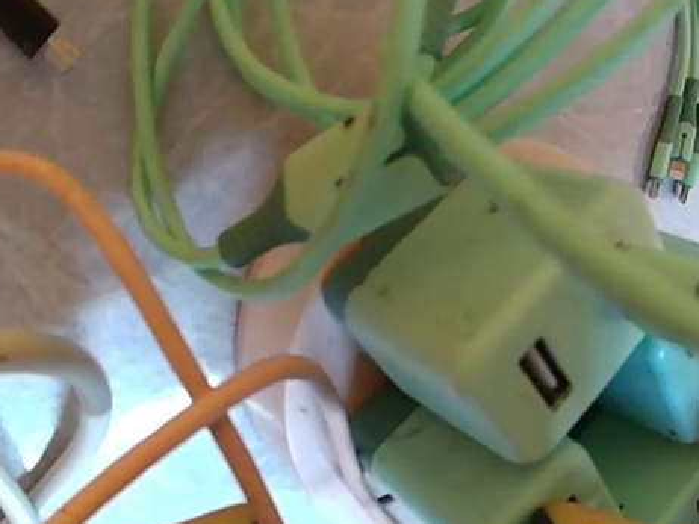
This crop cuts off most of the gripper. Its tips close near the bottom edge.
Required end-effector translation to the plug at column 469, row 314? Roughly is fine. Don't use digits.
one centimetre right, four centimetres up, one centimetre forward
